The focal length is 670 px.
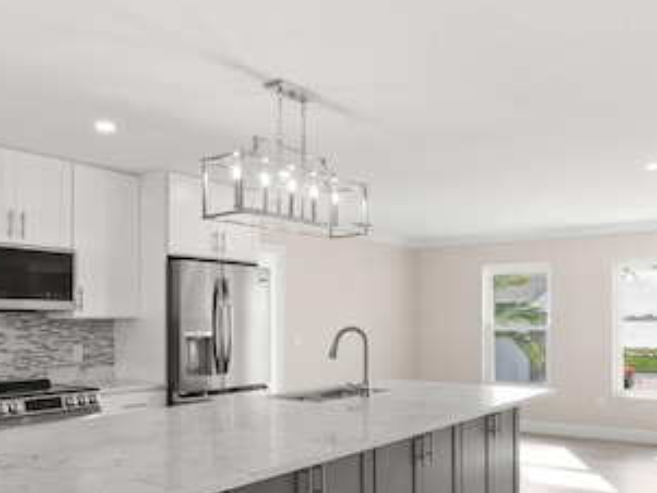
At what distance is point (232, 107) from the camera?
3469 millimetres

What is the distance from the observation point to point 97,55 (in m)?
2.89

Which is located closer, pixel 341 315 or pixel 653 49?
pixel 653 49

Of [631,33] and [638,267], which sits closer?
[631,33]

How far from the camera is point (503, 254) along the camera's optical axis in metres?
7.96

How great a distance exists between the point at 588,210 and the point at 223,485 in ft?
17.4

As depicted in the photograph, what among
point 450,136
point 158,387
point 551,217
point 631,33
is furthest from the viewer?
point 551,217

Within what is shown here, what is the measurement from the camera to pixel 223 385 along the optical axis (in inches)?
200

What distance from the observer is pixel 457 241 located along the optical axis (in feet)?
27.1

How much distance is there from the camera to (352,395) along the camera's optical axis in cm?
385

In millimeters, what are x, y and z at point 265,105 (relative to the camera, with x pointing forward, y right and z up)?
(3412, -292, 667)

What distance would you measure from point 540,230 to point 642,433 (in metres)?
2.47

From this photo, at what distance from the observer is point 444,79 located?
9.93 ft

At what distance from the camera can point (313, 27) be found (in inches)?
100

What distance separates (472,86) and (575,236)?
4838 millimetres

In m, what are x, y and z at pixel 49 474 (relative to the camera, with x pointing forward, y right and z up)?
(1.95, -0.79, -0.66)

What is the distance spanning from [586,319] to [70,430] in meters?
6.01

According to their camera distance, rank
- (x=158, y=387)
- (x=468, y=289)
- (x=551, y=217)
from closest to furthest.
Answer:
(x=158, y=387) < (x=551, y=217) < (x=468, y=289)

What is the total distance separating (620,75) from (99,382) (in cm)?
403

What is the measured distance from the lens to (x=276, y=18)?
2.50 metres

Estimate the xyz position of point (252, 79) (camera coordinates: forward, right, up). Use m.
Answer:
(3.08, -0.32, 0.71)

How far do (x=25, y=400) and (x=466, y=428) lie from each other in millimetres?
2534

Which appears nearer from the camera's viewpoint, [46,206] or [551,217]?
[46,206]
